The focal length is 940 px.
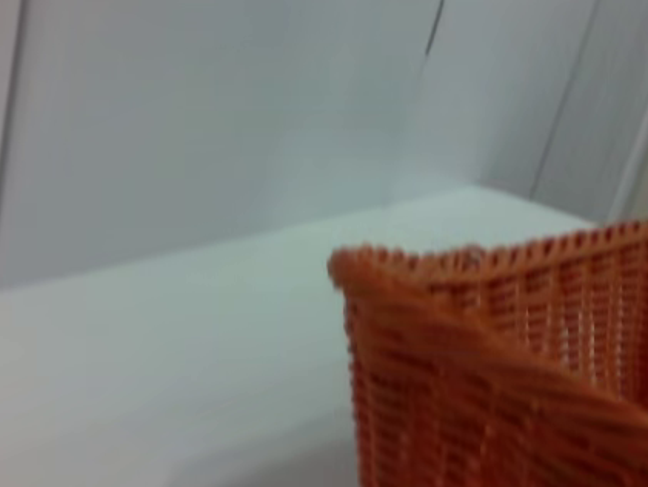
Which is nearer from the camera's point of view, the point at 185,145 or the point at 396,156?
the point at 185,145

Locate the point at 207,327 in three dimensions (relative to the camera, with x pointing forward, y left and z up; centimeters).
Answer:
(59.9, 7.5, -5.4)

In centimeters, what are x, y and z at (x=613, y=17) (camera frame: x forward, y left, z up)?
(118.8, -35.4, 27.7)

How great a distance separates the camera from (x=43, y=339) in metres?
0.533

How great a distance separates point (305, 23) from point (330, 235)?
0.199 metres

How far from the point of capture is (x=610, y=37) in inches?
47.47

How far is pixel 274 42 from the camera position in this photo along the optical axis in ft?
2.229

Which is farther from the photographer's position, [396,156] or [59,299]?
[396,156]

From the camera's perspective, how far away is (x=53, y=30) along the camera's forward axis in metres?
0.520

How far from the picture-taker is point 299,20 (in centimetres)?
69.1

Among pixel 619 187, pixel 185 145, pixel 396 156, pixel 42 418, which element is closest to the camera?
pixel 42 418

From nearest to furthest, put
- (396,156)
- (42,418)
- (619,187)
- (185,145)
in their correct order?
(42,418) < (185,145) < (396,156) < (619,187)

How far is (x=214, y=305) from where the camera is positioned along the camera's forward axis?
0.632 metres

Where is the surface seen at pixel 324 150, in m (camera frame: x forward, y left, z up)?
(0.786, 0.000, 0.078)

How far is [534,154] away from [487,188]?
0.123 m

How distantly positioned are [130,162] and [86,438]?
21.6cm

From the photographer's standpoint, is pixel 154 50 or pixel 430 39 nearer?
pixel 154 50

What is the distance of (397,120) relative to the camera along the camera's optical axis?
0.865 m

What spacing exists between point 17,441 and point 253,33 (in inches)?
13.34

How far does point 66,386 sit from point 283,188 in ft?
1.031

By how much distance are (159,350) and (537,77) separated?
67.3 cm

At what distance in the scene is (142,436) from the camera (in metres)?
0.466

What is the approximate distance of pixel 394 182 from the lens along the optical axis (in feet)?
2.977
